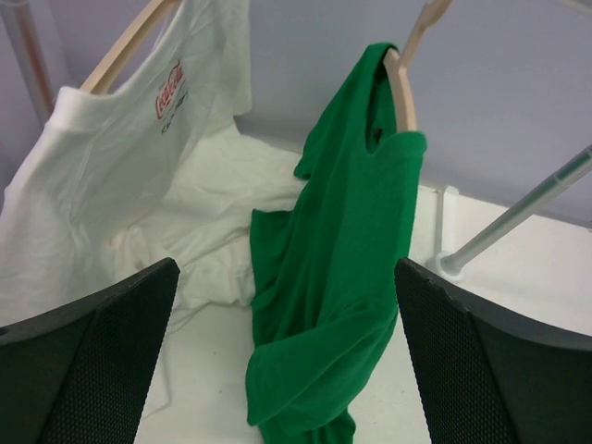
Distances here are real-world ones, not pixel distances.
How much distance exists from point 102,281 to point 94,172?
89 mm

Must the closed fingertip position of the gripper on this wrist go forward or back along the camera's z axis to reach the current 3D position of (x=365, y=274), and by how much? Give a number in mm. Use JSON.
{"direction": "forward", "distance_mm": 73}

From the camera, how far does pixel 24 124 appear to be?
1.686 ft

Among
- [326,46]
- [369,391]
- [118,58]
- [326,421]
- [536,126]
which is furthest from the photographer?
[536,126]

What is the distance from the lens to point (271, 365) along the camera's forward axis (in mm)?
272

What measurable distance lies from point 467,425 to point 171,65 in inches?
13.60

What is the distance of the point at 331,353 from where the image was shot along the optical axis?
21.3cm

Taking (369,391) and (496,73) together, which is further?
(496,73)

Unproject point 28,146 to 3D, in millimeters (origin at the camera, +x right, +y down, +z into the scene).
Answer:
(-408, -117, 531)

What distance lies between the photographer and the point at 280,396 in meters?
0.260

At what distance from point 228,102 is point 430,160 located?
16.01 inches

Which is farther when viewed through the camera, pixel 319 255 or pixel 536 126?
pixel 536 126

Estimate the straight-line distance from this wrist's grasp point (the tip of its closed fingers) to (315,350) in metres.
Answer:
0.096

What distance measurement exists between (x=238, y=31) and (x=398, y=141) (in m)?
0.350

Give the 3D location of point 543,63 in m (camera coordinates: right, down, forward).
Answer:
(0.364, -0.243, 0.536)

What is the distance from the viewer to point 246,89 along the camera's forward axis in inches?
23.66

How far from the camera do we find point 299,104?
0.636 meters

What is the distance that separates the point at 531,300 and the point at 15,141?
34.00 inches

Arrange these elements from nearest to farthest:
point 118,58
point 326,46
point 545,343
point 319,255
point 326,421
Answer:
point 545,343 < point 118,58 < point 326,421 < point 319,255 < point 326,46

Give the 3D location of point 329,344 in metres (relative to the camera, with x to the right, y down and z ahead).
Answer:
(0.017, 0.071, 0.214)

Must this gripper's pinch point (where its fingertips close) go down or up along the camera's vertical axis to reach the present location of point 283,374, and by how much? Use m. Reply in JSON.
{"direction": "down", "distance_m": 0.082}

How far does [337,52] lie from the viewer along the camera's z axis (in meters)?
0.549

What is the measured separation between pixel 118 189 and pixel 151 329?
0.251 metres

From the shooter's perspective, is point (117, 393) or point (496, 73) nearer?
point (117, 393)

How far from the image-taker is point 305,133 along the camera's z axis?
68.9cm

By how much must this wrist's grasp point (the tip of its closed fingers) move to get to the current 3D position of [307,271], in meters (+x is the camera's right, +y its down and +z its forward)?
(0.015, 0.036, 0.318)

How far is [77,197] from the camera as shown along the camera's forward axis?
25.0cm
